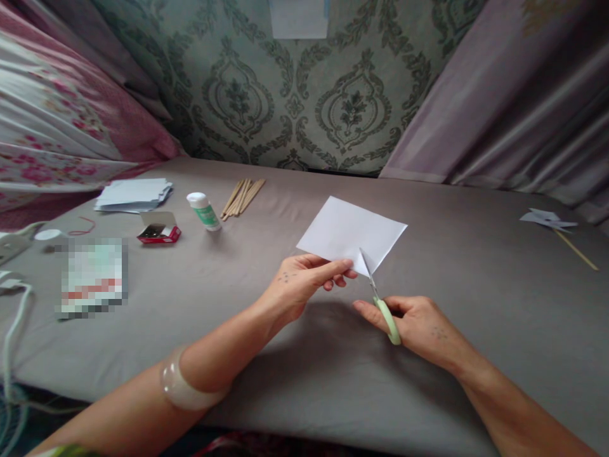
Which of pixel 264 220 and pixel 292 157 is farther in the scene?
pixel 292 157

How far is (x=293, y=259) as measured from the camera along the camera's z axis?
24.8 centimetres

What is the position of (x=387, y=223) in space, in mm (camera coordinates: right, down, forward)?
(104, -8, 249)

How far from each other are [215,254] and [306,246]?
0.197 metres

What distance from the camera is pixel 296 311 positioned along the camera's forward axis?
215 millimetres

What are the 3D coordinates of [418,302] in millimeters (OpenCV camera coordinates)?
(126, 110, 216)

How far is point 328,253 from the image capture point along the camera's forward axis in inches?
10.01

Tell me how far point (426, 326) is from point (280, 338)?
17.0 cm

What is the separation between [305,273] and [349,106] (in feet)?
2.213

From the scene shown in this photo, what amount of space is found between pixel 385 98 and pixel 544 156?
509 millimetres

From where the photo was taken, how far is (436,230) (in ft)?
1.475

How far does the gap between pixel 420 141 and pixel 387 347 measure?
63.7 centimetres

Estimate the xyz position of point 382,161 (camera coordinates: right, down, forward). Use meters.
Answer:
(0.280, -0.314, 0.725)

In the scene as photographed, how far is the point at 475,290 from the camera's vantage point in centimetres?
32.0

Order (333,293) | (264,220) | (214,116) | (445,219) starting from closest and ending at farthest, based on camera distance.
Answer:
(333,293) → (264,220) → (445,219) → (214,116)

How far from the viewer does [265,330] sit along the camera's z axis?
0.660ft

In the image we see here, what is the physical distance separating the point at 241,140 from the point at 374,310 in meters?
0.829

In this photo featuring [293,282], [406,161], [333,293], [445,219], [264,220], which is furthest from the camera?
[406,161]

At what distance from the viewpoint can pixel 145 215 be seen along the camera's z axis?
1.284ft

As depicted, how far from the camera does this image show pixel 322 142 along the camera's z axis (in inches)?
28.15

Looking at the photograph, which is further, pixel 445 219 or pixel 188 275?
pixel 445 219

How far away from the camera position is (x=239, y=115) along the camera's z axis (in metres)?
0.688
